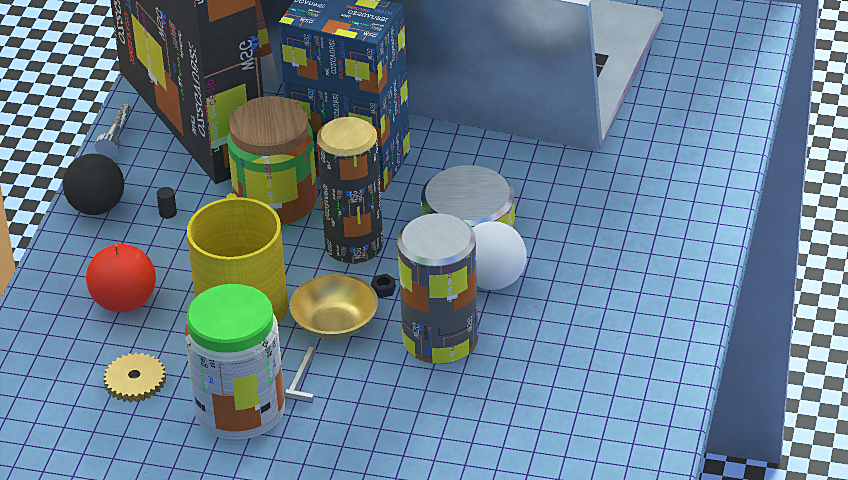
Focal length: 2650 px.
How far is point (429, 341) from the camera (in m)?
2.262
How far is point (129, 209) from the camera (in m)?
2.452
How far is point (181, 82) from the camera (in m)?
2.451
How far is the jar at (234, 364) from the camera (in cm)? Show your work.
Actual size: about 13.1 cm
Endpoints: (226, 284), (242, 438)
Apparent size = sqrt((242 - 226)^2 + (438 - 284)^2) = 155 px
Distance from the camera = focal length * actual size / apparent size = 2650 * 13.1 / 155 = 224.0 cm
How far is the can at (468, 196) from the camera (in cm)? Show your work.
Actual size: about 8.4 cm
Endpoints: (421, 196), (514, 196)
Apparent size = 514 - 421 = 93 px
Distance from the camera = focal length * actual size / apparent size = 2650 * 8.4 / 93 = 239.4 cm
